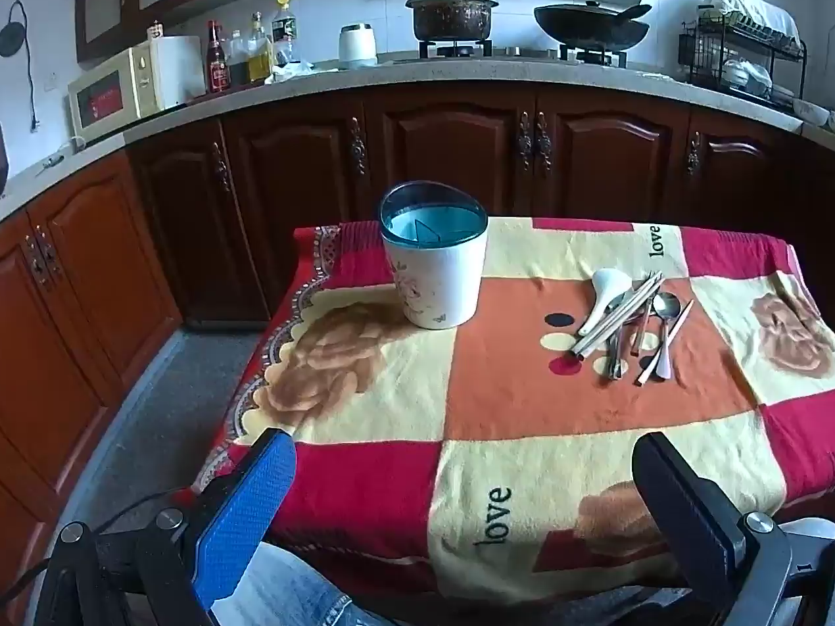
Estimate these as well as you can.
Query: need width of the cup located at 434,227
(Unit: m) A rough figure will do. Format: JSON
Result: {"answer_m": 0.10}
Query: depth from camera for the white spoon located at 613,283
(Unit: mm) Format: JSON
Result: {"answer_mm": 506}
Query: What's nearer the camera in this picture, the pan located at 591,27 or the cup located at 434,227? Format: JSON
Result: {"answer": "cup"}
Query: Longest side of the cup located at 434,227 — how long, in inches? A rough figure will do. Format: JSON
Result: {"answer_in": 7}
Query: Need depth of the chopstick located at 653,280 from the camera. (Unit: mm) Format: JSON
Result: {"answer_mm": 526}
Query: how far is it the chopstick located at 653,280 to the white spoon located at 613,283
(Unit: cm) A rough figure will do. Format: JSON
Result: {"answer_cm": 7}
